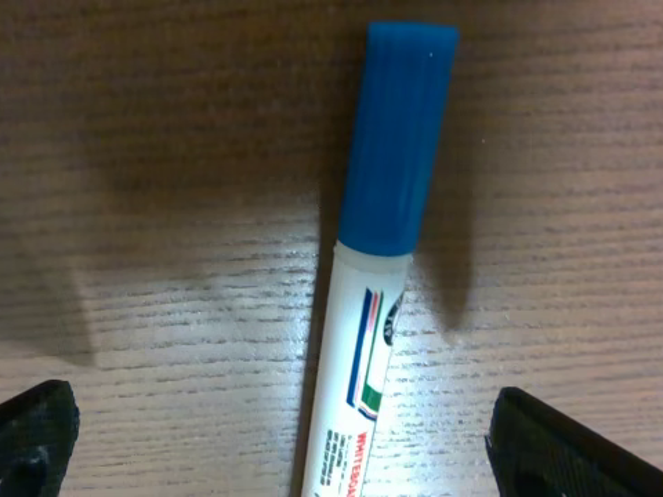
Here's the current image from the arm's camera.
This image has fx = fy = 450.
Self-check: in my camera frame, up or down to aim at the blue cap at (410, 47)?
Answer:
Go up.
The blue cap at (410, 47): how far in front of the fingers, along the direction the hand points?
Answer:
8 millimetres more.
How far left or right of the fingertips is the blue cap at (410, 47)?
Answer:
I'd say 22 millimetres right.
